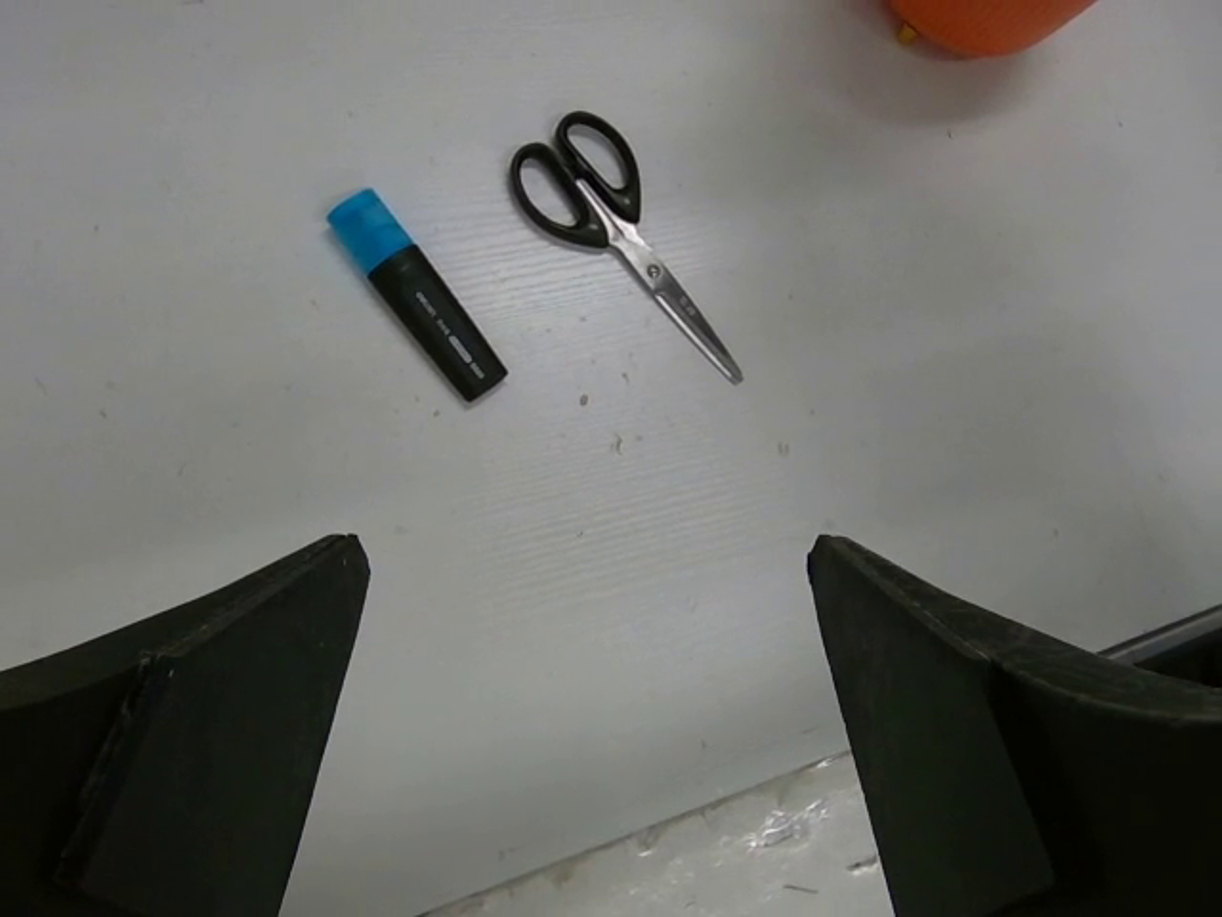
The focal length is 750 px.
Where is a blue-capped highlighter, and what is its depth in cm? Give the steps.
Location: (367, 228)
Endpoints: (344, 200), (491, 389)
Size in the image = √((491 - 344)² + (389 - 200)²) = 239 px
Physical size ≈ 10.4 cm
Distance = focal length · physical size / size in the image = 750 · 10.4 / 239 = 32.6 cm
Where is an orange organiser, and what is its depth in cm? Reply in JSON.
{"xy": [969, 27], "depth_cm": 40.3}
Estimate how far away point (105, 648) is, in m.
0.089
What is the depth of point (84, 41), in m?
0.321
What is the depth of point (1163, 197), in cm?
47.6
